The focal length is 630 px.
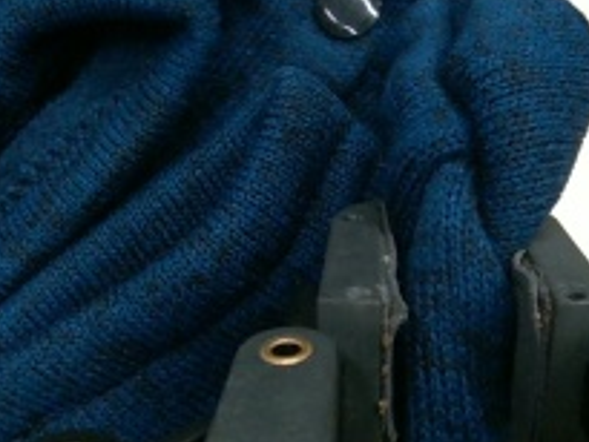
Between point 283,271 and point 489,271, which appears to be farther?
point 283,271

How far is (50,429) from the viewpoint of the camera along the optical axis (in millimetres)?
101

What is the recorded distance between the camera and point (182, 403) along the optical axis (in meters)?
0.10

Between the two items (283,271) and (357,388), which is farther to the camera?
(283,271)

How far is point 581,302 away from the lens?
2.60 inches

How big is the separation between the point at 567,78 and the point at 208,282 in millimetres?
60

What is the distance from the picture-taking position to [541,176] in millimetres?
80

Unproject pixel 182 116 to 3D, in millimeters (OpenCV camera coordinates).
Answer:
(-18, -17, 104)

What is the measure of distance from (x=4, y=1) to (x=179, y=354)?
62mm

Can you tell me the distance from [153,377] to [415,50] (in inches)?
2.56

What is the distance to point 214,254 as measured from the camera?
97mm

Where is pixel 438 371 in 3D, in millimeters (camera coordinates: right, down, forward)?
(18, 19, 76)

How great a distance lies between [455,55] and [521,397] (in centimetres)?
4.9

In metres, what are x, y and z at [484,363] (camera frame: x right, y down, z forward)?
(0.024, 0.018, 0.076)

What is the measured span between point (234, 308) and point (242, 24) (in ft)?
0.16

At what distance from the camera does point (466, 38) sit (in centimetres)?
8.9

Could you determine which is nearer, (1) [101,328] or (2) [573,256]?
(2) [573,256]

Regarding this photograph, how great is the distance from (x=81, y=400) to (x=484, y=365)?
6.1 centimetres

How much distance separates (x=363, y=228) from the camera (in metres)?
0.09

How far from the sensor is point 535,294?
7.0 centimetres

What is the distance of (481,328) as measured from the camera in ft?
0.25
